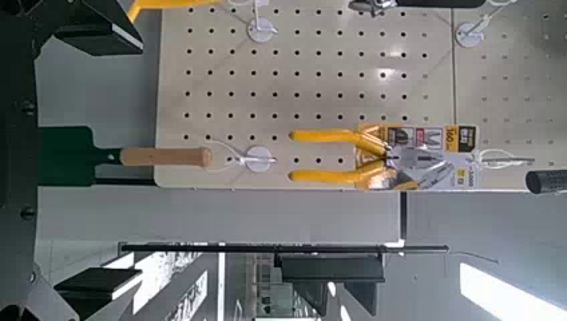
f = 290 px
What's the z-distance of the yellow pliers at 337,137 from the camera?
28.9 cm
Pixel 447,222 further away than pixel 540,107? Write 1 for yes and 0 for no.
1
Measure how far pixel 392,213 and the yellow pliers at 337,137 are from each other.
18.2 cm
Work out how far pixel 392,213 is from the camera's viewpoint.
40.7 cm
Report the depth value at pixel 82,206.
40.1 cm
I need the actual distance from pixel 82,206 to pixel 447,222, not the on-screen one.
203.4 cm
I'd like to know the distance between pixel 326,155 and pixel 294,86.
10.2 cm
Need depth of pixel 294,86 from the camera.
38.5 cm
